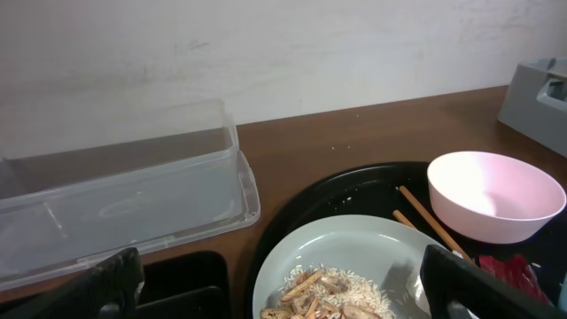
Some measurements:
On which side, left or right, of the fingers is the round tray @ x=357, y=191? Tell me briefly.
Pretty sure it's right.

I need to know whether the bowl @ x=497, y=198 is less than 250mm from the hand's fingertips. True or false?
False

how far is the round tray in front of gripper along the direction its pointing
Tell me briefly.
About 258mm.

